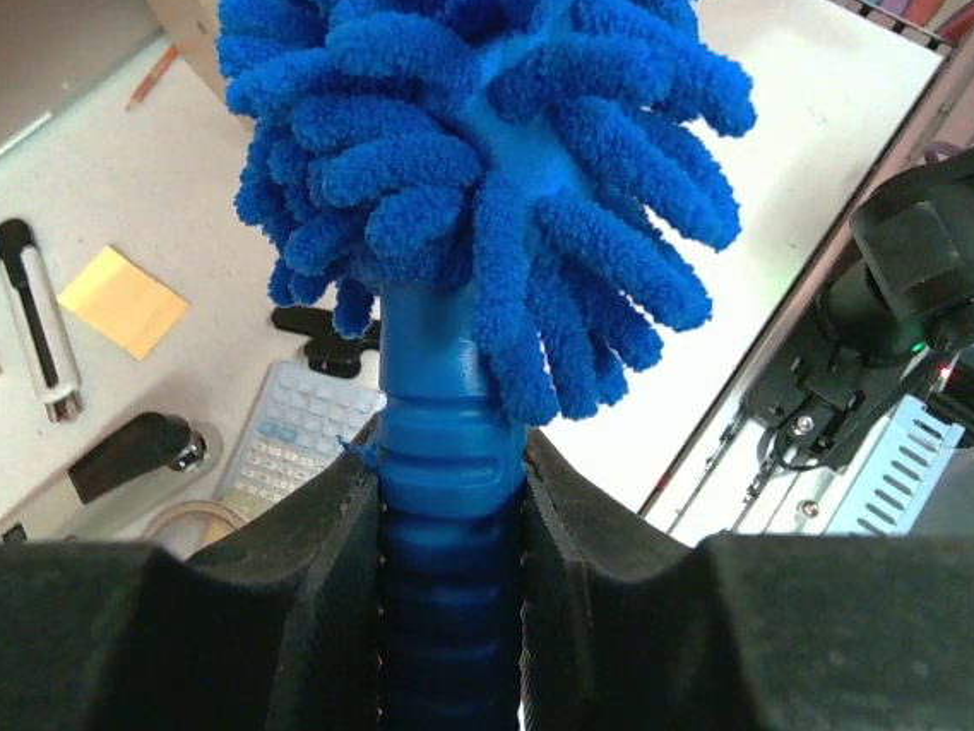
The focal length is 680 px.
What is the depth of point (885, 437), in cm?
41.7
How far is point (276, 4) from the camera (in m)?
0.10
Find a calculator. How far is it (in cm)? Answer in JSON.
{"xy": [305, 413], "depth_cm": 42.3}
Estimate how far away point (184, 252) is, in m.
0.48
